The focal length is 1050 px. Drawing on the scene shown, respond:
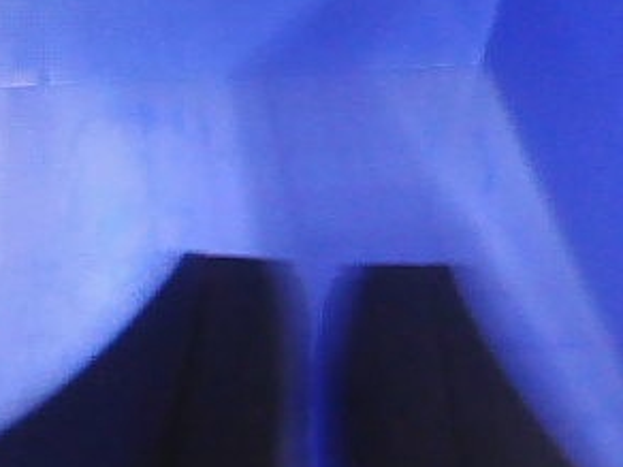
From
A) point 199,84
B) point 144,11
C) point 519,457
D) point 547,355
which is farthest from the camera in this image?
point 199,84

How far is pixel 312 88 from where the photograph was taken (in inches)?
21.07

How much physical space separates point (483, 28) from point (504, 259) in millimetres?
135

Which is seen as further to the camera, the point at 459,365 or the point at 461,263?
the point at 461,263

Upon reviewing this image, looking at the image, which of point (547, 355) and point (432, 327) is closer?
point (432, 327)

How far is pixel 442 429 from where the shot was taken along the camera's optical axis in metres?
0.09

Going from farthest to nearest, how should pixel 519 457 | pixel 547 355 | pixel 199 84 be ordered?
pixel 199 84 → pixel 547 355 → pixel 519 457

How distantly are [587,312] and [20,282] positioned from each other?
23.6 cm

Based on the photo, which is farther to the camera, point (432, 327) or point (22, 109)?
point (22, 109)

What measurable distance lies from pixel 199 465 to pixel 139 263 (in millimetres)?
378

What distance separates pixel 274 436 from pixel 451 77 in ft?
1.57

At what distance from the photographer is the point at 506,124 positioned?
52.9cm

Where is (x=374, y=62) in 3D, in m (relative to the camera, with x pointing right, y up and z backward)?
(0.033, 0.089, -0.544)

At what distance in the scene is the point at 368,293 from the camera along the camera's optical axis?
0.11 metres

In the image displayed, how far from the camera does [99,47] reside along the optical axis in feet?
1.66

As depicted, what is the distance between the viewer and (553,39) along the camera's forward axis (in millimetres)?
474

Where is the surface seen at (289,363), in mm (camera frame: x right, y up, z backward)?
(-2, -11, -95)

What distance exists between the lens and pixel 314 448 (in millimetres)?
91

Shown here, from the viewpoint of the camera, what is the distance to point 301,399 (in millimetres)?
94

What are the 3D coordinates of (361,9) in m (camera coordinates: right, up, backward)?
(0.025, 0.111, -0.517)

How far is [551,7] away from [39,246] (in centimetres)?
25.1

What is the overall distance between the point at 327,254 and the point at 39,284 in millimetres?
122

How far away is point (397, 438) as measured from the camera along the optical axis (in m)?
0.09
